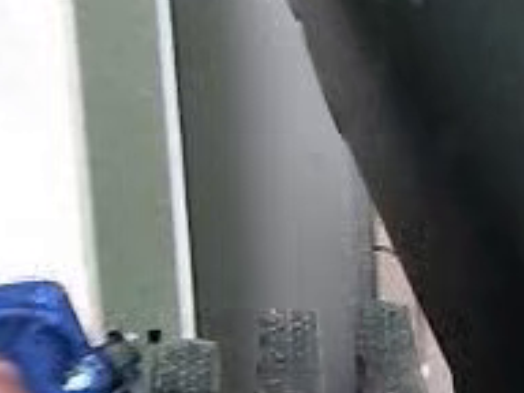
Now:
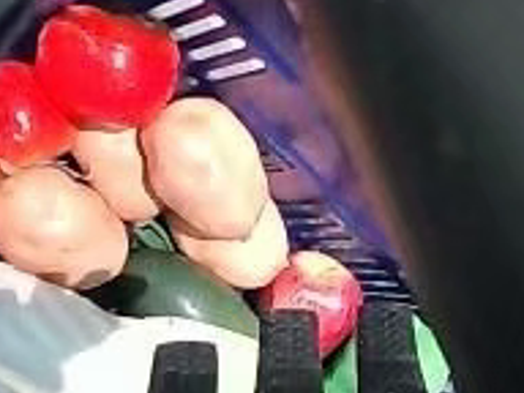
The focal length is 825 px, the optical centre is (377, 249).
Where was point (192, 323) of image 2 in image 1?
out of view
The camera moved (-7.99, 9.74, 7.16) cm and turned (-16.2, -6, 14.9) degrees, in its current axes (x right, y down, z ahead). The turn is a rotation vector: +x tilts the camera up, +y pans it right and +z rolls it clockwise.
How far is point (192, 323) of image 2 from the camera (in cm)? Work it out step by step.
In image 1: out of view, so can't triangulate
Depth ≈ 41.2 cm
